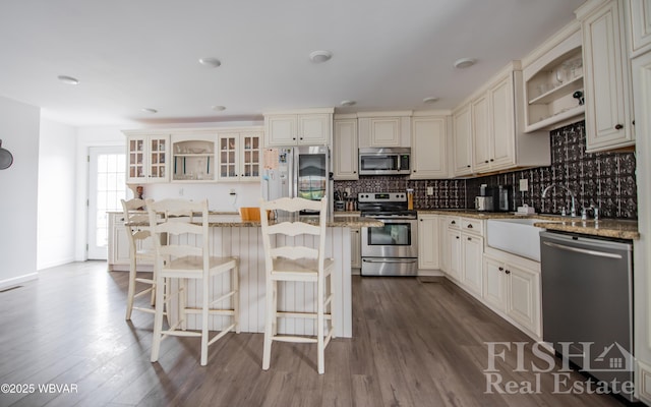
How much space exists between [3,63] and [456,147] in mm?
5314

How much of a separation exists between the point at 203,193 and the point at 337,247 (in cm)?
341

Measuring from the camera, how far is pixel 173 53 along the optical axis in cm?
246

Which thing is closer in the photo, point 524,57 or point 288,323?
point 288,323

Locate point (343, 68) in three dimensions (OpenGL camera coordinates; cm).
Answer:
(18, 137, -276)

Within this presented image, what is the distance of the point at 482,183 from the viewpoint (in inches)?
155

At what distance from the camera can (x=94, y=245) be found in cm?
494

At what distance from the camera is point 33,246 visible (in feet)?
12.5

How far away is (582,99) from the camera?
2.16m

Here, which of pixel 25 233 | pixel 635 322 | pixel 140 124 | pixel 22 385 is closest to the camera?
pixel 635 322

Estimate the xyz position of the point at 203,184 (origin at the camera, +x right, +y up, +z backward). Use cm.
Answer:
(-207, 32, -464)

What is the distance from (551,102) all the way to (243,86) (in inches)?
127

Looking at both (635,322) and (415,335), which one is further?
(415,335)

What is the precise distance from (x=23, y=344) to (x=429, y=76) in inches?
167

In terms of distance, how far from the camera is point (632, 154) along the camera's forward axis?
6.15 feet

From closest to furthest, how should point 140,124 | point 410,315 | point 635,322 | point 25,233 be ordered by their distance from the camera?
point 635,322 → point 410,315 → point 25,233 → point 140,124

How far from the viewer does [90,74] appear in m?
2.88

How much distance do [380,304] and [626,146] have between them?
2.19 m

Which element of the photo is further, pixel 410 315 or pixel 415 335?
pixel 410 315

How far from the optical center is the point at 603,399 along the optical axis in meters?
1.42

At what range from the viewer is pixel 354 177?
13.9 feet

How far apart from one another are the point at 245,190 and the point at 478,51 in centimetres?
367

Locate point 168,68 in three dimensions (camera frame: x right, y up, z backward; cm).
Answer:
(-159, 137, -275)
